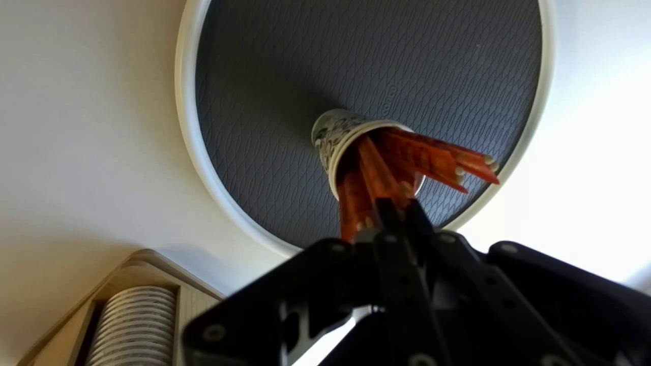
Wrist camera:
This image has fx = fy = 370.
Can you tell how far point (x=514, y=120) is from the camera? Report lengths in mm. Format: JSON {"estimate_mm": 495}
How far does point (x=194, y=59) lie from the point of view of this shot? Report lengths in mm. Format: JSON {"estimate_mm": 353}
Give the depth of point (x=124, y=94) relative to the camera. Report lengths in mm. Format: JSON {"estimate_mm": 364}
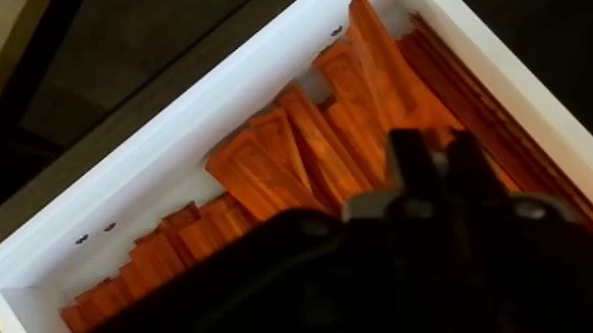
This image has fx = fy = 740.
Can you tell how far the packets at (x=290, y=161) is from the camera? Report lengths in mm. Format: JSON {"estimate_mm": 509}
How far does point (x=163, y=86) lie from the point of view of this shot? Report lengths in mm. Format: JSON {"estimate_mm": 439}
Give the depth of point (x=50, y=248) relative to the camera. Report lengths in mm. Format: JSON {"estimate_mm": 470}
